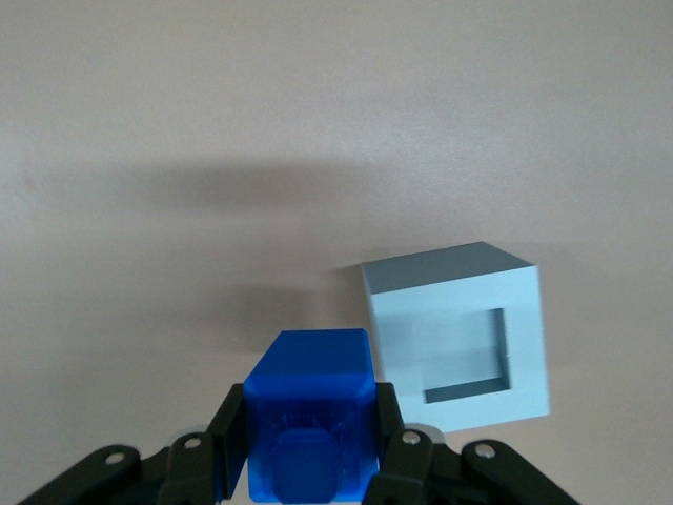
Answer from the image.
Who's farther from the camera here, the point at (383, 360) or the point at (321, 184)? point at (321, 184)
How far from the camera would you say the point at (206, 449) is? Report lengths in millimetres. 102
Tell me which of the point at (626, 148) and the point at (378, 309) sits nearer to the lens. point at (378, 309)
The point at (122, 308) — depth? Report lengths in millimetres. 297
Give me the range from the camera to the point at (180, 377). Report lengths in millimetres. 307
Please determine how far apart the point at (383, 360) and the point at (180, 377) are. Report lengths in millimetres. 171
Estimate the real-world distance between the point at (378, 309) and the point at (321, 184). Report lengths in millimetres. 107
